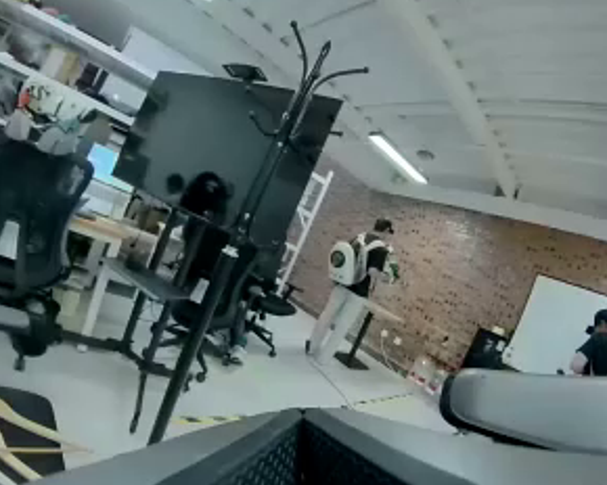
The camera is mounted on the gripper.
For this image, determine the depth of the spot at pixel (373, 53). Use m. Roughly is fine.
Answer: 2.6 m
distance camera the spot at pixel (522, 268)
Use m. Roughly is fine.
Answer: 3.5 m
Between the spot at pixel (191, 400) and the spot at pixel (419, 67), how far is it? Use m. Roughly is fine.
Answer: 3.1 m
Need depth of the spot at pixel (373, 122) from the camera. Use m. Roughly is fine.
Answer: 4.0 m
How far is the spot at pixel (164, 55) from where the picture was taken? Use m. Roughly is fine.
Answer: 3.6 m
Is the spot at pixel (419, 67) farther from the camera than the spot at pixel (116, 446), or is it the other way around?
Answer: the spot at pixel (419, 67)
